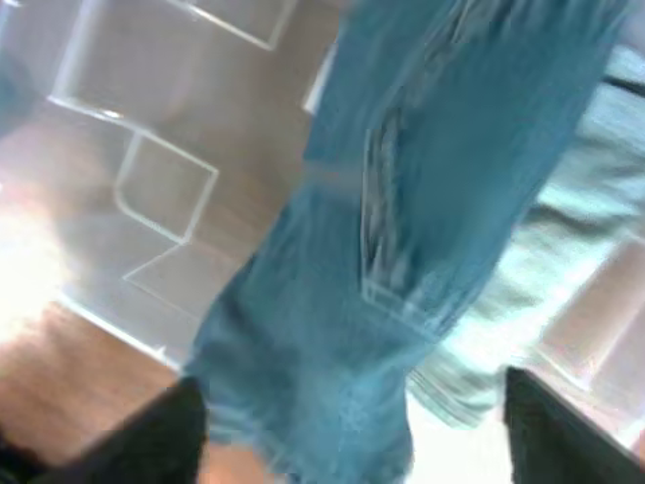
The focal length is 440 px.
The Euclidean distance from the surface at (109, 199) to the container at pixel (139, 123) measures 7.3 centimeters.
Seen from the camera, the surface at (548, 442) lies at a depth of 7.0 centimeters.
The distance of the surface at (289, 42) from the surface at (555, 371) is about 33.3 centimeters.
The surface at (548, 442) lies at a distance from the surface at (147, 370) of about 39.6 centimeters.
The container at pixel (139, 123) lies at roughly 37.1 centimeters from the camera.
From the viewpoint of this photo, the surface at (109, 199) is 38.6 centimeters away.
The straight-line distance between the surface at (46, 448) and the surface at (169, 283) is 22.4 centimeters.
From the lens, the surface at (147, 370) is about 40.3 centimeters away.
